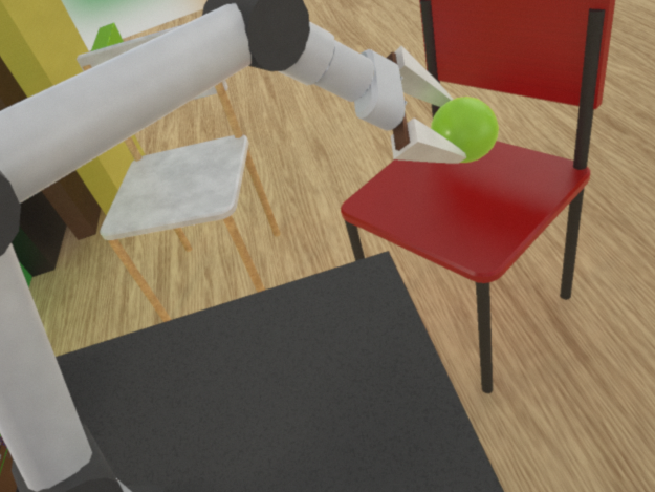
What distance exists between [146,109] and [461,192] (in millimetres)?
1028

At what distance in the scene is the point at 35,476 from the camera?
36.7cm

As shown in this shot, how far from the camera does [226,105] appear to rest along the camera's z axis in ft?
5.358

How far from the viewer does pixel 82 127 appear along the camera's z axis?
30.9cm

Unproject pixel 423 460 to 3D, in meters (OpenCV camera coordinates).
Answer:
(0.091, 0.205, 0.513)

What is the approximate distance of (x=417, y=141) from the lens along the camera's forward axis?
0.511 meters

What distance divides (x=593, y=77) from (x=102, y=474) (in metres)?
1.110

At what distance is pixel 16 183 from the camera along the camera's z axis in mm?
282

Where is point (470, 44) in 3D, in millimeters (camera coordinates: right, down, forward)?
(327, -467, 1239)

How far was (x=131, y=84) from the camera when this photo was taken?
33.5cm

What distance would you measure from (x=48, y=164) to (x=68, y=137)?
0.020 metres

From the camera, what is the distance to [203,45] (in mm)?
382

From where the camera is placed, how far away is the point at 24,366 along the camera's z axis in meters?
0.320

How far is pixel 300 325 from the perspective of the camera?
26.07 inches

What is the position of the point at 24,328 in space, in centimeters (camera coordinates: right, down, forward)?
(-19.3, 5.3, 31.3)
